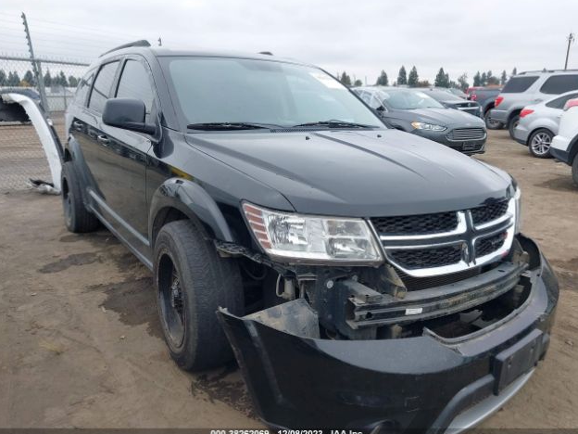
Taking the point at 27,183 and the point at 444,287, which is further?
the point at 27,183

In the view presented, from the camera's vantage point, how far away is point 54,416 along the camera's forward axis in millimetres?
2251

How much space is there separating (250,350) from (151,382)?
1051 mm

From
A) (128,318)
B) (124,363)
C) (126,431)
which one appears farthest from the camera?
(128,318)

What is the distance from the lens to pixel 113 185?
11.9 ft

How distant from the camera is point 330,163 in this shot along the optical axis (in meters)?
2.19

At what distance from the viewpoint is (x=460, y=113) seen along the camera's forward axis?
965cm

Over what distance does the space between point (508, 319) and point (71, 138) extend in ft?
14.2

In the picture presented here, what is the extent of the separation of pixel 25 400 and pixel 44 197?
5.15 meters

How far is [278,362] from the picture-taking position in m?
1.69

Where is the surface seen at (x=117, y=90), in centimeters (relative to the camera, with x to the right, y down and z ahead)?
(-135, -100, 363)

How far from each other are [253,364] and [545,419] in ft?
5.13

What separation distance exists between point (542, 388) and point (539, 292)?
65cm

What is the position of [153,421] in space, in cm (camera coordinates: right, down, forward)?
(-66, 99, 223)

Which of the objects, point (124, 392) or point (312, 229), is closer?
point (312, 229)

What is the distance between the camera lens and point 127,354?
2772 mm

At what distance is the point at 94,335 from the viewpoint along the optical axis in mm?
2996

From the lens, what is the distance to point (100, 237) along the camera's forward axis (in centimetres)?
494

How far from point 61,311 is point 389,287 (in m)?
2.57

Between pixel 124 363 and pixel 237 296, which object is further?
pixel 124 363

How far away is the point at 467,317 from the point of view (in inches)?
86.4

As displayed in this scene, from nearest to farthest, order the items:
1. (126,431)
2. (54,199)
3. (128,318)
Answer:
(126,431)
(128,318)
(54,199)

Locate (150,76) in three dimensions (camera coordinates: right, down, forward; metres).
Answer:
(-0.90, -0.91, 3.00)
